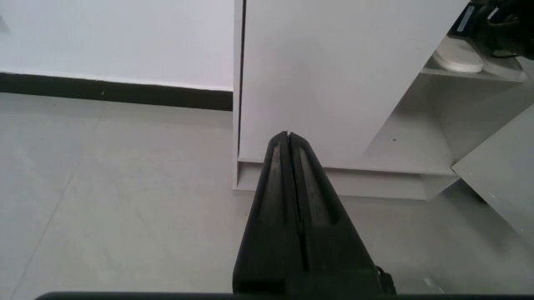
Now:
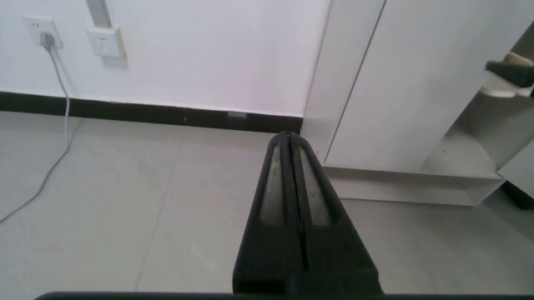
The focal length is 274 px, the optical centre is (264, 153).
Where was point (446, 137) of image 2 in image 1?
[401, 121]
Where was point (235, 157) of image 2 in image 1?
[156, 140]
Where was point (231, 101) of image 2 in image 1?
[150, 72]
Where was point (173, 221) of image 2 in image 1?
[68, 217]
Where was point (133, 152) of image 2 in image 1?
[36, 133]
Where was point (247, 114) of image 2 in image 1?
[174, 88]
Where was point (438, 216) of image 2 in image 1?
[384, 211]
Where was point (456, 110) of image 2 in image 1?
[388, 98]
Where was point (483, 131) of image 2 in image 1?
[446, 114]
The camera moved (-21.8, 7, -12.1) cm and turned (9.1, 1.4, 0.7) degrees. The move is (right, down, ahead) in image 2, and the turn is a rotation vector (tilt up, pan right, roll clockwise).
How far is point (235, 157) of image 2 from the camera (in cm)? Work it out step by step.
Same point in image 1: (156, 140)
Lens distortion: small
Without the rotation = (156, 140) rotated by (-9.1, -1.4, -0.7) degrees = (148, 185)
Shift in x = 148 - 235 = -87 px
Pixels from centre = 148 - 264 = -116 px
Depth = (focal length * move right - pixels from centre * move ahead) / shift = (274 * (-21.8) - (-116) * (-12.1)) / (-87) = (-5973.2 - 1403.6) / (-87) = -7376.8 / (-87) = 84.8 cm
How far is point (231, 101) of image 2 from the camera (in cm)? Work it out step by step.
Same point in image 1: (150, 72)
Lens distortion: small
Without the rotation = (150, 72) rotated by (-9.1, -1.4, -0.7) degrees = (145, 118)
Shift in x = 145 - 231 = -86 px
Pixels from centre = 145 - 264 = -119 px
Depth = (focal length * move right - pixels from centre * move ahead) / shift = (274 * (-21.8) - (-119) * (-12.1)) / (-86) = (-5973.2 - 1439.9) / (-86) = -7413.1 / (-86) = 86.2 cm
